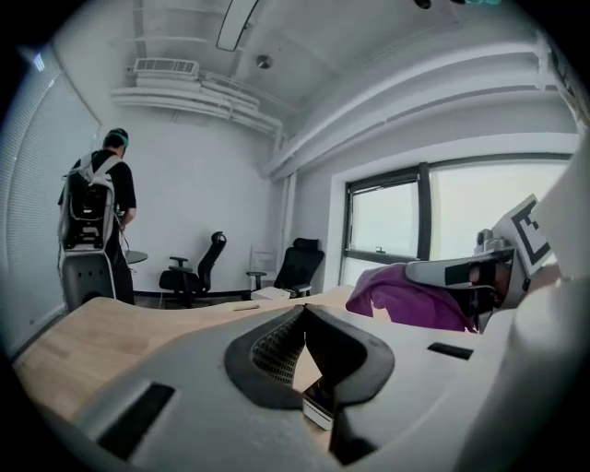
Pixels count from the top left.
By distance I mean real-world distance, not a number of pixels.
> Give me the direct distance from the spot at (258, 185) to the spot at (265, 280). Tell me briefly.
~1.45 metres
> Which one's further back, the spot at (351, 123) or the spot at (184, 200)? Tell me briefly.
The spot at (184, 200) sits farther back.
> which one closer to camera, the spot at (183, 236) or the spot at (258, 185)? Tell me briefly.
That's the spot at (183, 236).
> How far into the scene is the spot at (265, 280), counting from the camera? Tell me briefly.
Its depth is about 1.81 metres.
